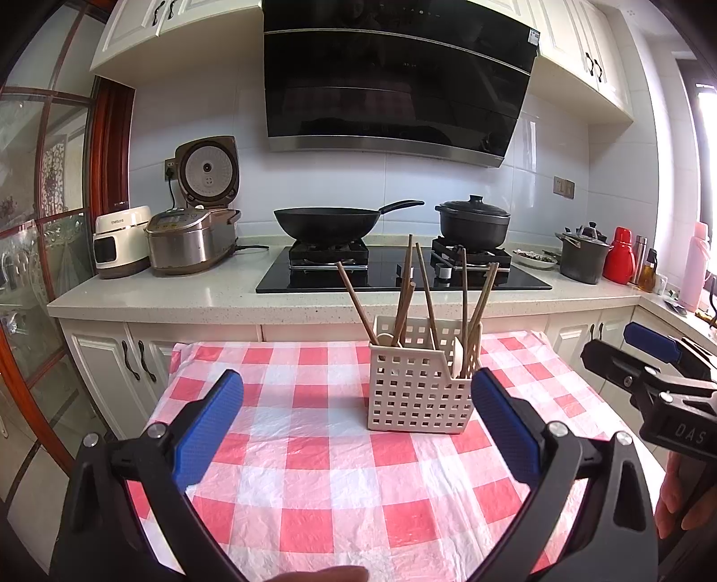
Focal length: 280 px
point-to-point distance the spot at column 556, row 295–the desk located at column 314, row 507 - 74.9 cm
shallower of the spot at column 161, row 241 and the desk located at column 314, row 507 - the desk located at column 314, row 507
sensor-to-spot at column 272, row 465 distance - 29.1 cm
the spot at column 307, row 121 or the spot at column 552, row 399 nearer camera - the spot at column 552, row 399
camera-to-spot at column 537, row 209 distance - 111.2 cm
the spot at column 161, row 241 to the spot at column 552, row 399 straight line - 99.6 cm
